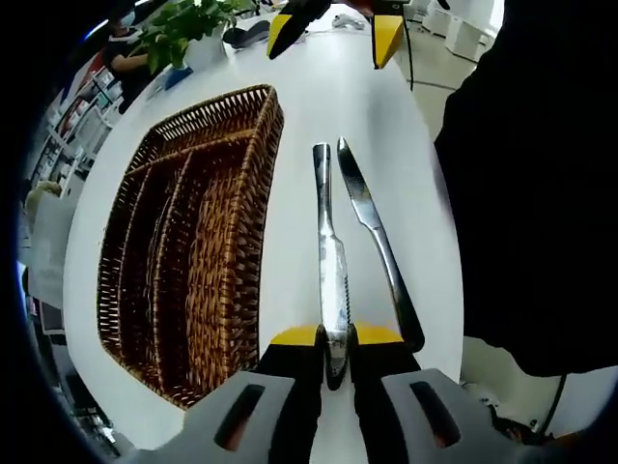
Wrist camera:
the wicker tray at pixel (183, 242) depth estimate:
0.171 metres
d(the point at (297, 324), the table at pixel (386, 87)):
0.342 metres
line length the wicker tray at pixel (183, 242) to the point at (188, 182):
0.063 metres
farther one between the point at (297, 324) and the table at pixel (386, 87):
The table at pixel (386, 87)
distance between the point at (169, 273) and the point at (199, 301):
0.041 metres
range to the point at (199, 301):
0.166 metres
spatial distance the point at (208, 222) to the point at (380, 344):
0.197 metres
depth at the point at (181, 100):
0.317 metres
